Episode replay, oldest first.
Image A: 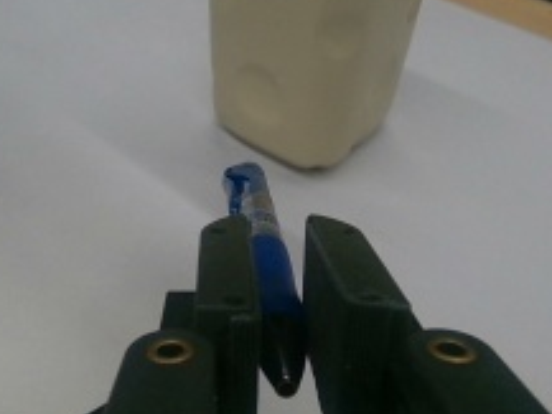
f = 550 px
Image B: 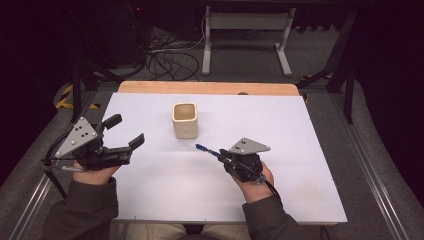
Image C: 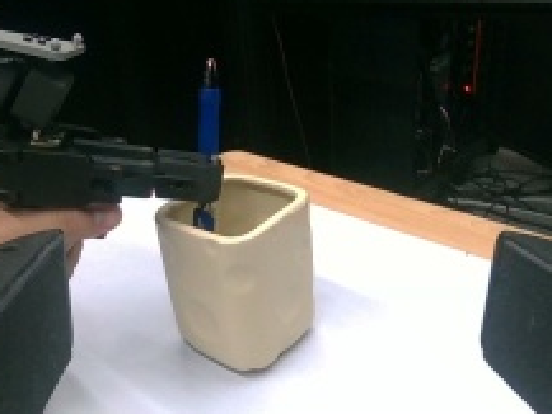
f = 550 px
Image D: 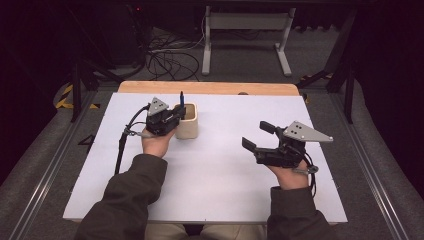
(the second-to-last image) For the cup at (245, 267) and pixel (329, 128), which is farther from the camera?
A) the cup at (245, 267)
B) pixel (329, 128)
B
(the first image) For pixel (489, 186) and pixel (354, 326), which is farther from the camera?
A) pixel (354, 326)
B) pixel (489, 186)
B
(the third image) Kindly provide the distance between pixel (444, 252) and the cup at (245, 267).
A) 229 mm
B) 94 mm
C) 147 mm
A
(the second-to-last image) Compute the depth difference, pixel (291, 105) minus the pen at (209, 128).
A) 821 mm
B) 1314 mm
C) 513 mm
B
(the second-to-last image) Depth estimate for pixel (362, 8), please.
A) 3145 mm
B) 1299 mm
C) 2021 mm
B
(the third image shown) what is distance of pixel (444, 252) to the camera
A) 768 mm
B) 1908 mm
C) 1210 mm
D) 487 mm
D
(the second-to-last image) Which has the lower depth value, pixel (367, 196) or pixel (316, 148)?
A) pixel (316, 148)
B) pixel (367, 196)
B
